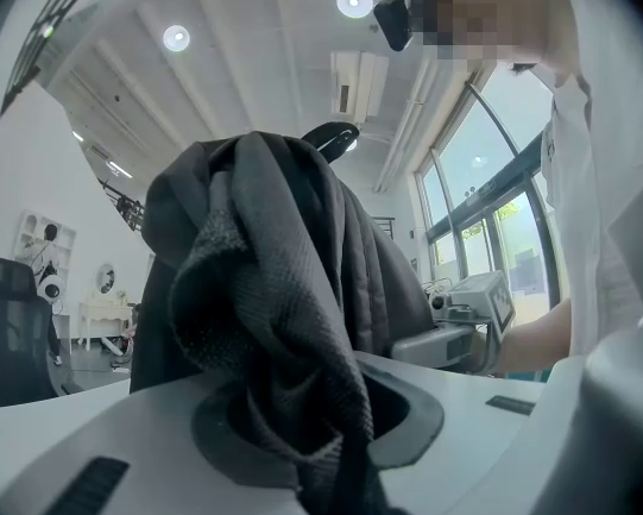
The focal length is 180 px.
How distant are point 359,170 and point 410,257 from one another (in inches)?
117.25

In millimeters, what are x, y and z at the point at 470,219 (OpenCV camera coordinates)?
(2407, -632, 2446)

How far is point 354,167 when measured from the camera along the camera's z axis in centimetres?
506.1

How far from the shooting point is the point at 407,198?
4065 millimetres

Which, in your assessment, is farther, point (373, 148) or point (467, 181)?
point (373, 148)

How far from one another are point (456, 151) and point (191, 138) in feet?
23.02

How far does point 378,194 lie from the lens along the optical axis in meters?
5.13

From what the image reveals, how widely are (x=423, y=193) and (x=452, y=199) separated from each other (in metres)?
1.04

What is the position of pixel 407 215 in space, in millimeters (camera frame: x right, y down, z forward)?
(2068, -1012, 4096)

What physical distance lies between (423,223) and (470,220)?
128.4 cm

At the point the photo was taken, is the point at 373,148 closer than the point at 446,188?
No

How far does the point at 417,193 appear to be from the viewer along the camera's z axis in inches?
153.57

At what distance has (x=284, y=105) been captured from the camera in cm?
385.2

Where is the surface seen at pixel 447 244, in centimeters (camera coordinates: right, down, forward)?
(246.5, -27.2, 314.2)

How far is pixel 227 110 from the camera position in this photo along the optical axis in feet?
12.30

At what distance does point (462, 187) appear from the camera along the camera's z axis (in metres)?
2.60

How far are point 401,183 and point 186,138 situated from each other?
660.9cm

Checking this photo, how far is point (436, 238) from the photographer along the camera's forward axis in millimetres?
3429

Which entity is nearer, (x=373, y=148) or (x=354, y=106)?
(x=354, y=106)

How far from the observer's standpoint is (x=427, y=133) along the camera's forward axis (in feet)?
9.29

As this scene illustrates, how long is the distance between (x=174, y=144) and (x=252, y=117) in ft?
9.67
